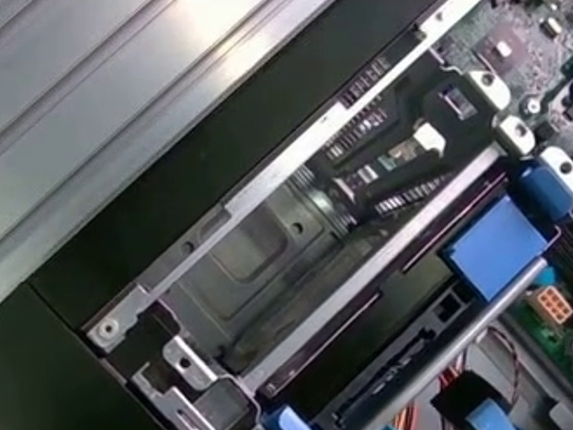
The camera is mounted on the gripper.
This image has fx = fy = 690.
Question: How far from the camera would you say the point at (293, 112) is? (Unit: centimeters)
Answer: 19.0 centimeters.

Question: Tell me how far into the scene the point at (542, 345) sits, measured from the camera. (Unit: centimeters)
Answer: 36.6 centimeters.

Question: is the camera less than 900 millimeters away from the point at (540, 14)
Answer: Yep.

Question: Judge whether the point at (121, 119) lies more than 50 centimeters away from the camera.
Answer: Nope.

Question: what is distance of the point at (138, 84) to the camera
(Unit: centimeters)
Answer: 35.8 centimeters.

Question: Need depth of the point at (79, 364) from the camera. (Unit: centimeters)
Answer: 17.1 centimeters.

